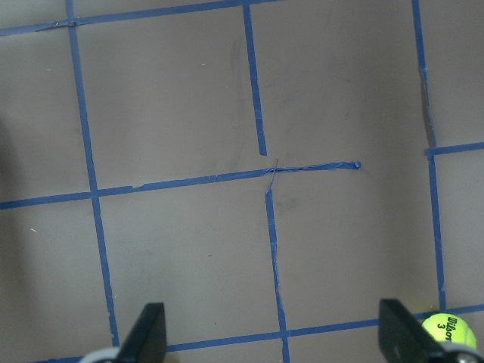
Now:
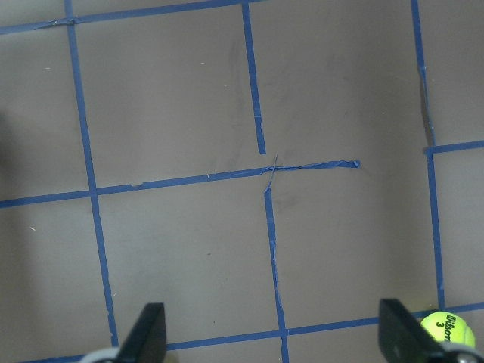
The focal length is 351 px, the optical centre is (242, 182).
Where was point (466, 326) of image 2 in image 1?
[467, 327]
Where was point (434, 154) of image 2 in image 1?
[435, 156]
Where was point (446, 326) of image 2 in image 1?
[447, 328]
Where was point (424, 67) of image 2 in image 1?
[425, 69]
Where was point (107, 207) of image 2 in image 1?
[108, 209]
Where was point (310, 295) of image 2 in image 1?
[311, 296]
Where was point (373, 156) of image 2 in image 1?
[374, 158]
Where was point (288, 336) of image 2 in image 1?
[289, 338]
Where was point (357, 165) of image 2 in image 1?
[358, 167]
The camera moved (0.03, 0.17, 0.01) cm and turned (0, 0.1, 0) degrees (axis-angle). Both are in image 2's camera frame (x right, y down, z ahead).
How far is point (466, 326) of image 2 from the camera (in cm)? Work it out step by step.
Match in image 1: (467, 327)
Lens distortion: small
With the camera's turn undone = (467, 327) rotated by (0, -0.1, 0) degrees = (466, 327)
Shift in y = 327 - 326 = 1 px, too small to triangulate
Depth by eye ~ 47.8 cm
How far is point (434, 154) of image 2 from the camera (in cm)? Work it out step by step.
Match in image 1: (435, 156)
Lens distortion: small
With the camera's turn undone = (435, 156) rotated by (0, -0.1, 0) degrees = (434, 156)
Shift in y = 156 - 154 = 2 px, too small to triangulate
Depth by eye ~ 50.0 cm
